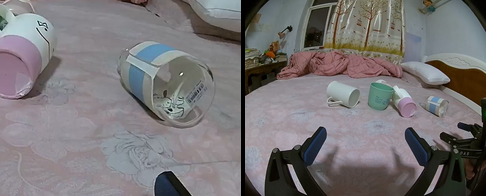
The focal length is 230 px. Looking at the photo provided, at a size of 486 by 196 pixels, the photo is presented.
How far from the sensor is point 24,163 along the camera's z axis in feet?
0.508

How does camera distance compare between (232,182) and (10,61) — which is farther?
(10,61)

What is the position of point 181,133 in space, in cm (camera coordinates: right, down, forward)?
(6.6, 3.7, 24.0)

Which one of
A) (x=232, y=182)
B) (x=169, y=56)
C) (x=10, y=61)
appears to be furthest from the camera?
(x=169, y=56)

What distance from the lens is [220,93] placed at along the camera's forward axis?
1.229 ft

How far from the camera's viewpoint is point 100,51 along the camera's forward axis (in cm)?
41.2

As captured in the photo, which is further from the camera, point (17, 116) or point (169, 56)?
point (169, 56)

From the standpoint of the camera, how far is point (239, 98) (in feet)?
1.254

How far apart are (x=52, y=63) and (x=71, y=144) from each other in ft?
0.564

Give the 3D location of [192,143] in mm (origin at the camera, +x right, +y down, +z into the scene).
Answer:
(77, 45, 230)

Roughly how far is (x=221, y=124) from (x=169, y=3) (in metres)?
0.809

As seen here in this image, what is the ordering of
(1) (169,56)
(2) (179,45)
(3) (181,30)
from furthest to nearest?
(3) (181,30)
(2) (179,45)
(1) (169,56)

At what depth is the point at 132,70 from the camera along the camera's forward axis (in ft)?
0.899

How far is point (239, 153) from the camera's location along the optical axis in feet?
0.768

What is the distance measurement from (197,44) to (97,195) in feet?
1.922

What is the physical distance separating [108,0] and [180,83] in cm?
83.3

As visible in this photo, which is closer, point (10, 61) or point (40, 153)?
point (40, 153)

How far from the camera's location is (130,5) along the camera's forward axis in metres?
1.002

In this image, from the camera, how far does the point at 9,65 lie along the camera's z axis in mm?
210

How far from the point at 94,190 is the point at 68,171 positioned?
25mm

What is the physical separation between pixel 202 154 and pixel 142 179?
83 mm

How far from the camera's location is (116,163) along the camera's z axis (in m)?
0.179

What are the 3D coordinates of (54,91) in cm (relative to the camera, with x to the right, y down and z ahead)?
(-7.6, -0.8, 25.8)
